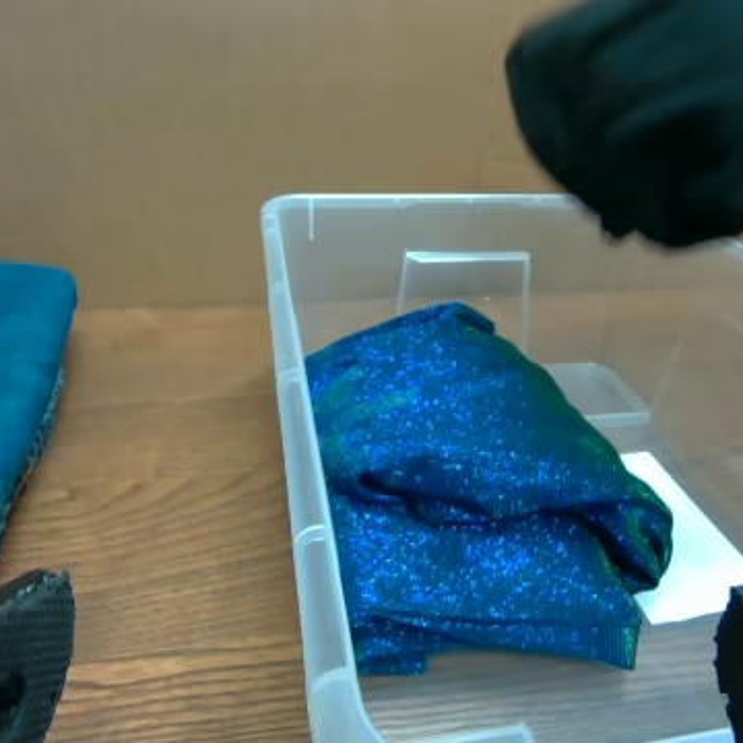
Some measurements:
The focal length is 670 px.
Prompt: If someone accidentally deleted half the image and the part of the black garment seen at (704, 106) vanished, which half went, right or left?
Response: right

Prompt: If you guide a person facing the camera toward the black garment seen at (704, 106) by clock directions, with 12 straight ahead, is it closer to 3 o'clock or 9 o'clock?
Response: 9 o'clock

